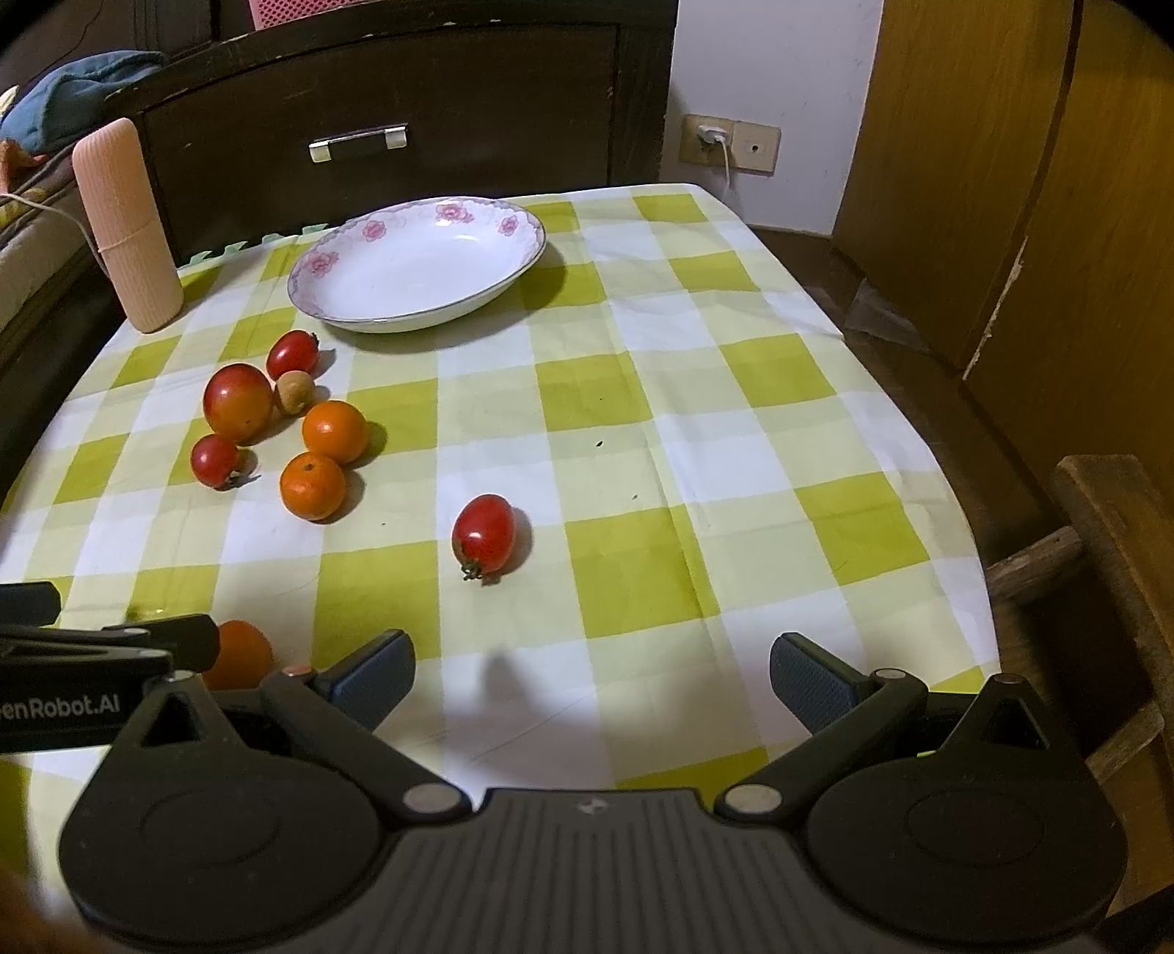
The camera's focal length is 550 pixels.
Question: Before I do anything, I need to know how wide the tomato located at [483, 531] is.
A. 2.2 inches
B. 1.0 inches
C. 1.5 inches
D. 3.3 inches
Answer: B

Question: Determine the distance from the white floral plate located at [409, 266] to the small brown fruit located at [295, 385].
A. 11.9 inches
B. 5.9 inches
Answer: B

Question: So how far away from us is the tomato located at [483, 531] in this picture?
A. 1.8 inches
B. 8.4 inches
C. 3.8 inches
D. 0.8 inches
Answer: B

